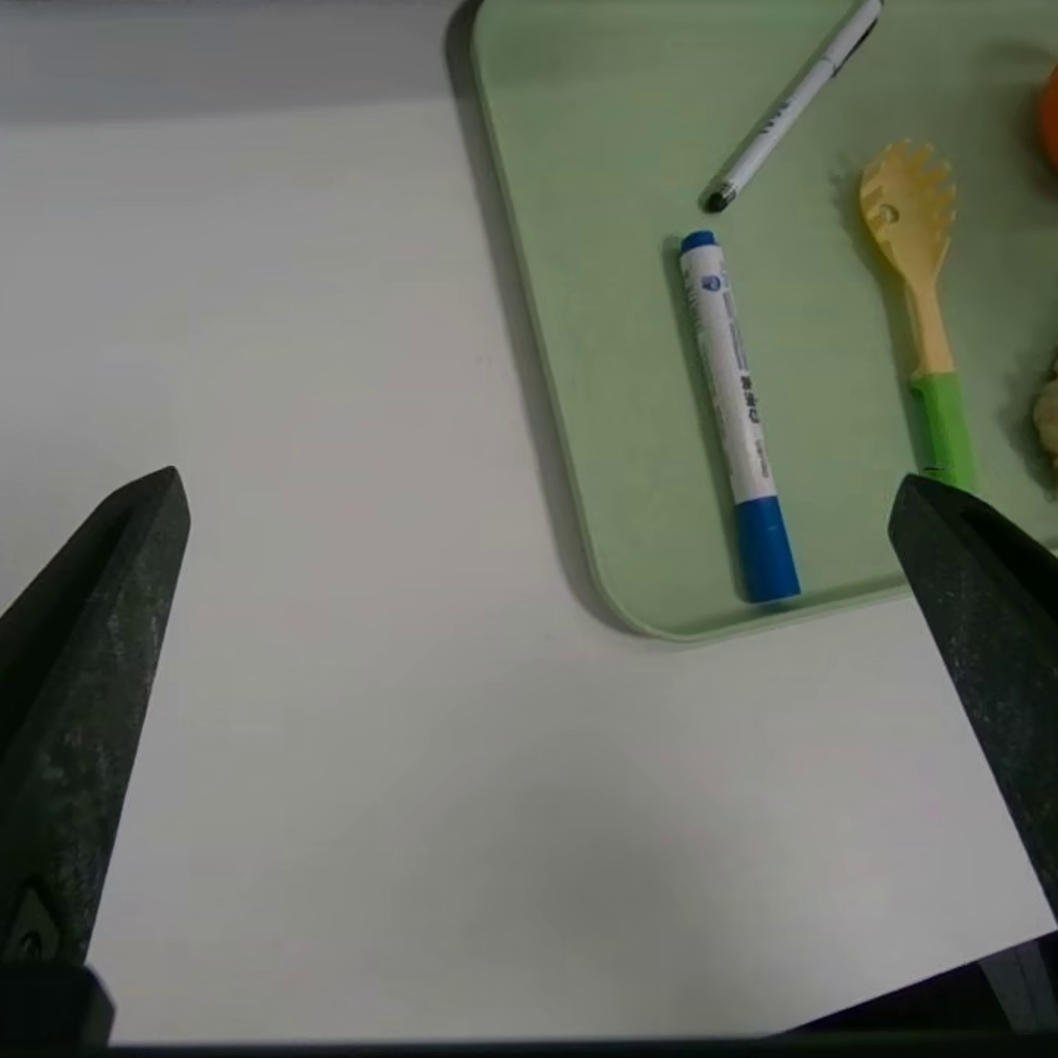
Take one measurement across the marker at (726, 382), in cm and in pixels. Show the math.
Actual size: about 14.3 cm
Edge pixels: (692, 234), (776, 599)
Size in the image = sqrt((776 - 692)^2 + (599 - 234)^2) = 375 px
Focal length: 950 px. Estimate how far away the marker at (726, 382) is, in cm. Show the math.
Distance from the camera = focal length * actual size / size in the image = 950 * 14.3 / 375 = 36.2 cm
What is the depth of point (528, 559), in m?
0.342
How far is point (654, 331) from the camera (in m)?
0.368
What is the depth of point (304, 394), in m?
0.333
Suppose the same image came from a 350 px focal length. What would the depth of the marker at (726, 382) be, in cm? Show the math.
Distance from the camera = focal length * actual size / size in the image = 350 * 14.3 / 375 = 13.3 cm
